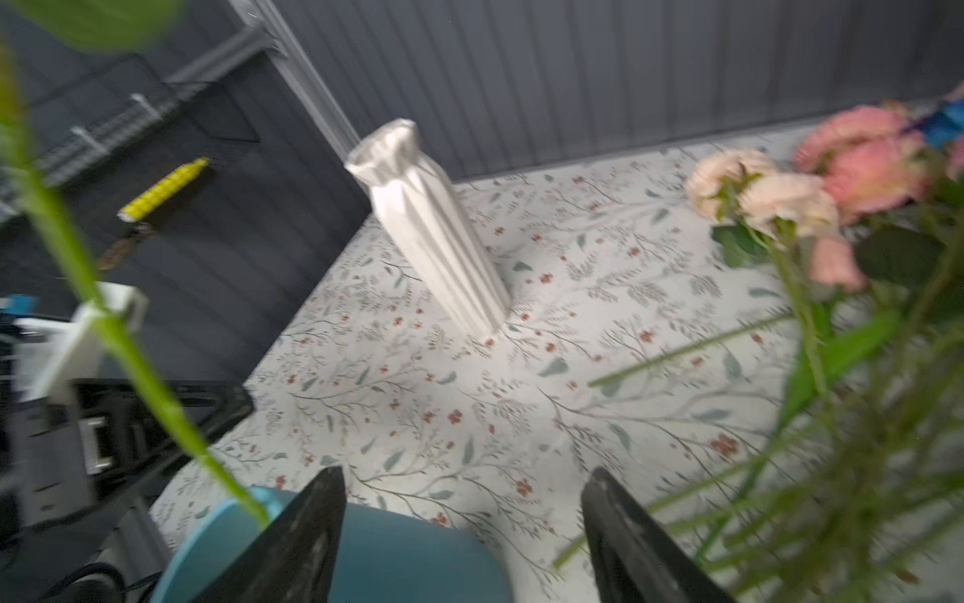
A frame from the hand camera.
Prompt: Which side of the white vase do I put my fingers on to slide it closer to the gripper, left or right, in the camera view?
Response: Left.

Prompt: Would packing the white vase away shrink the tally of items left of the gripper in the camera's view?
Response: Yes.

